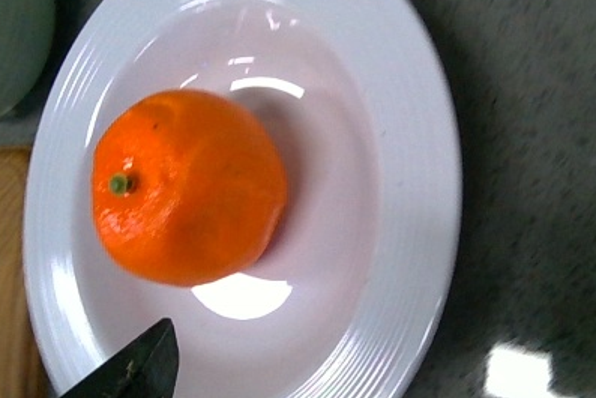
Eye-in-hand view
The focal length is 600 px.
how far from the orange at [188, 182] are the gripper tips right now ~12.1 centimeters.
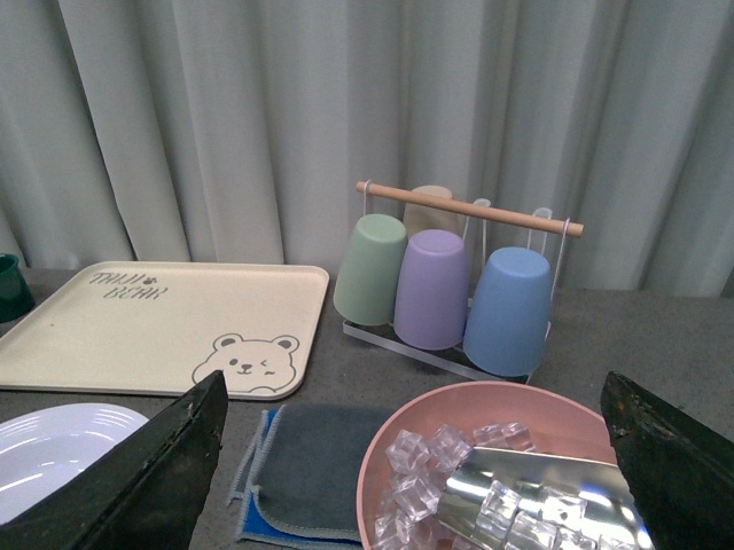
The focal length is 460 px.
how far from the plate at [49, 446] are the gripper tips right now ~44.9 centimeters.
